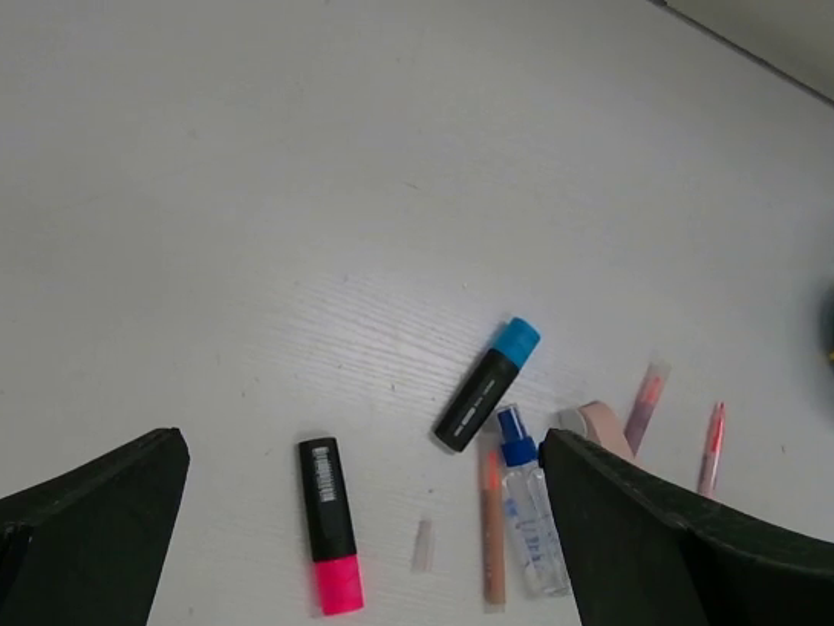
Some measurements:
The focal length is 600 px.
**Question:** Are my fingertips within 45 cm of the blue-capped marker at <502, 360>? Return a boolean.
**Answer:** true

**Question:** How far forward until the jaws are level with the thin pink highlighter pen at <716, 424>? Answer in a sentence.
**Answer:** The along-axis distance from the fingertips to the thin pink highlighter pen at <716, 424> works out to 19.5 cm.

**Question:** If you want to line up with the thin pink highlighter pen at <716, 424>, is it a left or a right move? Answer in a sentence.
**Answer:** To grasp the thin pink highlighter pen at <716, 424>, the jaws have to slide right.

